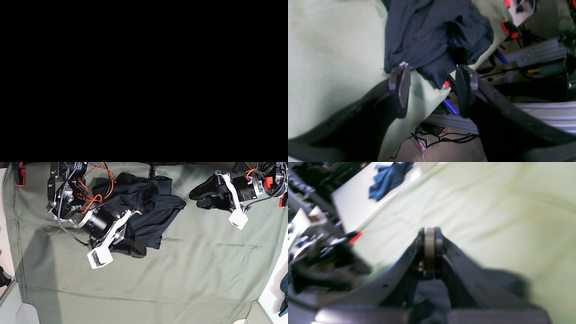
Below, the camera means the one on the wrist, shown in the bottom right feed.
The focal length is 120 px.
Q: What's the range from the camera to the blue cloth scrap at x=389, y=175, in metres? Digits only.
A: 0.616
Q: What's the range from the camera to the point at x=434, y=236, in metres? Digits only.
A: 0.096
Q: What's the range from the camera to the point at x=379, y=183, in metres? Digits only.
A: 0.641
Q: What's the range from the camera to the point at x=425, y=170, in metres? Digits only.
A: 0.574
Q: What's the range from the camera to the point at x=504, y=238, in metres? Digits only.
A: 0.261
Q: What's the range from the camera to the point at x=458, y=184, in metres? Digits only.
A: 0.419
